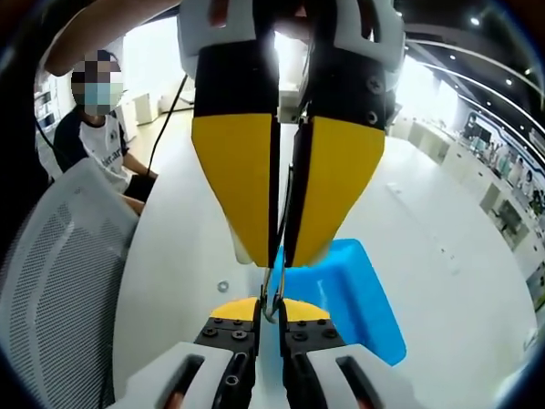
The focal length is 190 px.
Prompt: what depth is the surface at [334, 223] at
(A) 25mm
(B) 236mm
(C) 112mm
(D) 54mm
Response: (D) 54mm

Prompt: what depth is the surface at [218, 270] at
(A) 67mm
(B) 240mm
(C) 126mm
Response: (B) 240mm

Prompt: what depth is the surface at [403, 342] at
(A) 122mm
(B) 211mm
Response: (A) 122mm

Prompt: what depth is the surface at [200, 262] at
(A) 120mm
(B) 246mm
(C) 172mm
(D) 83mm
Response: (B) 246mm

